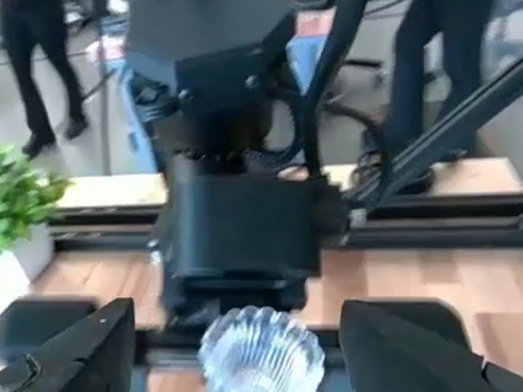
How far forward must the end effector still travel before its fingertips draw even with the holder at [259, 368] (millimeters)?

approx. 40 millimeters

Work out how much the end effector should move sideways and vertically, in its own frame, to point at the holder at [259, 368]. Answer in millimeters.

11 millimeters to the right; 38 millimeters down

